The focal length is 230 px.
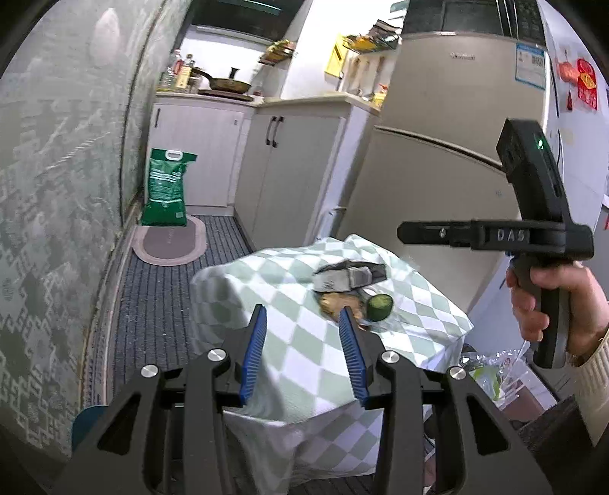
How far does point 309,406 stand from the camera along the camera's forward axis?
0.422ft

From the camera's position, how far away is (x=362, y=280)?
0.751ft

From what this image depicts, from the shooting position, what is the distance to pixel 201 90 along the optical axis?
3.142ft

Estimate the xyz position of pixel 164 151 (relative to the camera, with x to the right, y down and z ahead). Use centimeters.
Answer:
(-75.5, -55.4, 103.3)

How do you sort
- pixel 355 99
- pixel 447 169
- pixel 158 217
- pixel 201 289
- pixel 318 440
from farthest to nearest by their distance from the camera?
pixel 158 217
pixel 355 99
pixel 447 169
pixel 201 289
pixel 318 440

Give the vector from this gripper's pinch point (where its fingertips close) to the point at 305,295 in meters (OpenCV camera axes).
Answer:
(0.003, 0.011, 0.118)

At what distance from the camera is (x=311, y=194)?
2.140ft

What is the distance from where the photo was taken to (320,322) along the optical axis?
0.218m

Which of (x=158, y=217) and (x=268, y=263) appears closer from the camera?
(x=268, y=263)

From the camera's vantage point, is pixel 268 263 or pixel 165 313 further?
pixel 165 313

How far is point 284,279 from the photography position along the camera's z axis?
0.841 ft

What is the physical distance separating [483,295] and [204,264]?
3.229 ft

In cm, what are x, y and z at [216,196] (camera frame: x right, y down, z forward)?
(-53.1, -34.6, 134.6)

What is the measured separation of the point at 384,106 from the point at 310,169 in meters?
0.284

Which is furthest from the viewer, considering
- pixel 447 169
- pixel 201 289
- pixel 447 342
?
pixel 447 169

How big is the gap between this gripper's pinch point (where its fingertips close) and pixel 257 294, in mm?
95

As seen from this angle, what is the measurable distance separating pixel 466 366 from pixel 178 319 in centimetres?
89.6

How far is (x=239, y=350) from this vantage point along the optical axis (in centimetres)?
8.2

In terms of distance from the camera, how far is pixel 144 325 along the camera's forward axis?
58.8 cm

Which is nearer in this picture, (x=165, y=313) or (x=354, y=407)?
(x=354, y=407)

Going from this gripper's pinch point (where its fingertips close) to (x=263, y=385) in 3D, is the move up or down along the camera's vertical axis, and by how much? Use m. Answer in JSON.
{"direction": "down", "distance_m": 0.060}

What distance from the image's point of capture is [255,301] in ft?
0.675

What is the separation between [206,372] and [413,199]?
474 millimetres

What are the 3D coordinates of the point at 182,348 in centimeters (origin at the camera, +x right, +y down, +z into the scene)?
(-35.1, 28.0, 58.1)

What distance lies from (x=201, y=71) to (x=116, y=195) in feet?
3.172

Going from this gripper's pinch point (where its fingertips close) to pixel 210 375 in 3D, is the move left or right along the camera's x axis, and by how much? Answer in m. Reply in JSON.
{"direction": "left", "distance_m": 0.030}

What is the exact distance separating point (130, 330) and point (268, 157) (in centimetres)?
85.1
